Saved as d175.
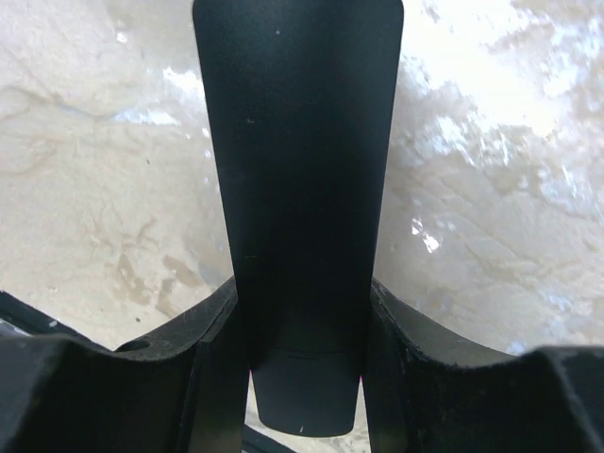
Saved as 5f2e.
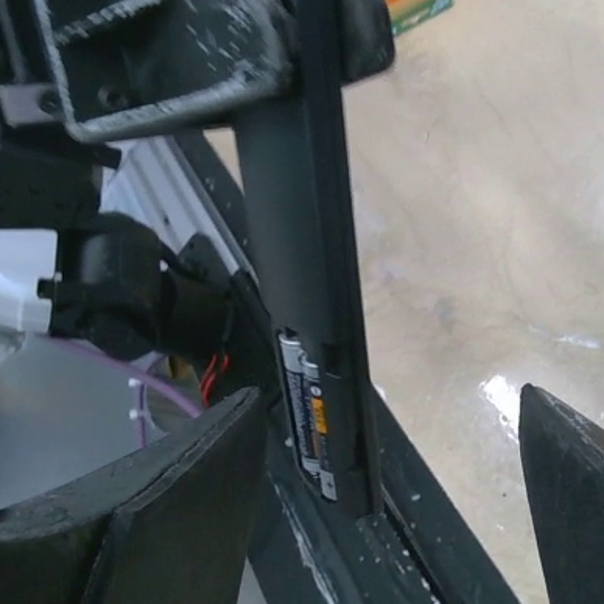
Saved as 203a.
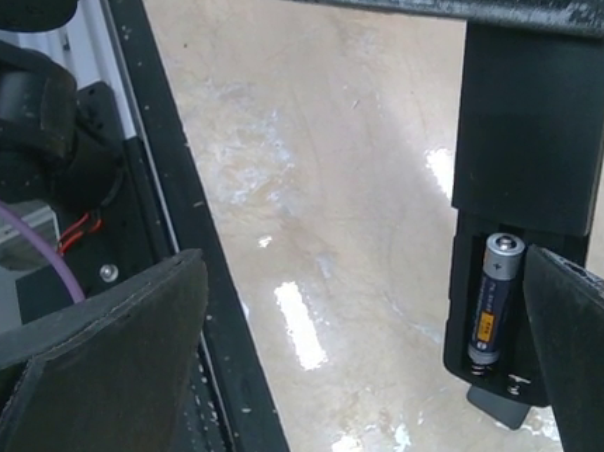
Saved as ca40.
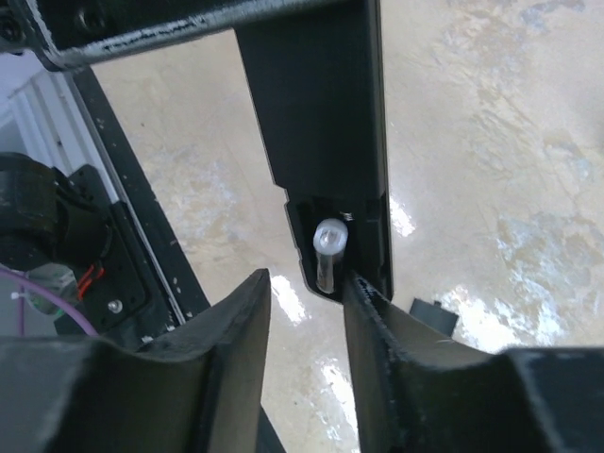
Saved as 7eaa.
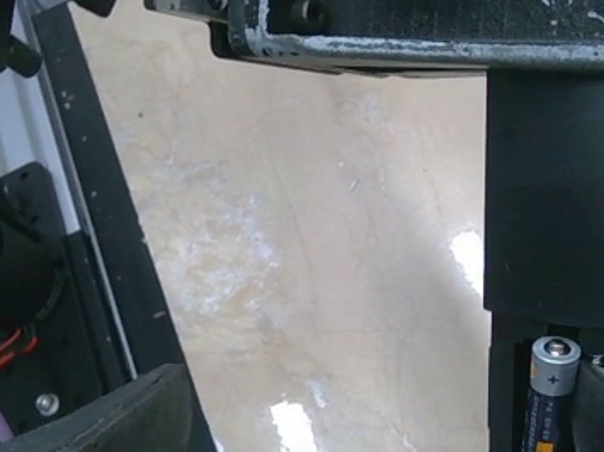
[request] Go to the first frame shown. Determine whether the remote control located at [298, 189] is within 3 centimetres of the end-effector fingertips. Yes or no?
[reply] No
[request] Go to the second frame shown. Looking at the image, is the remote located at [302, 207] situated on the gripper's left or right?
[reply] Left
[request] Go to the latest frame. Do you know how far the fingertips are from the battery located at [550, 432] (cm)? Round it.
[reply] About 4 centimetres
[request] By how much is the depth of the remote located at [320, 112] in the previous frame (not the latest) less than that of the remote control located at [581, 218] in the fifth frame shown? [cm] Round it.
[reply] 3 centimetres
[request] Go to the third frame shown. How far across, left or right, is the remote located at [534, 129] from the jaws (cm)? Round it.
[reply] Right: 4 centimetres
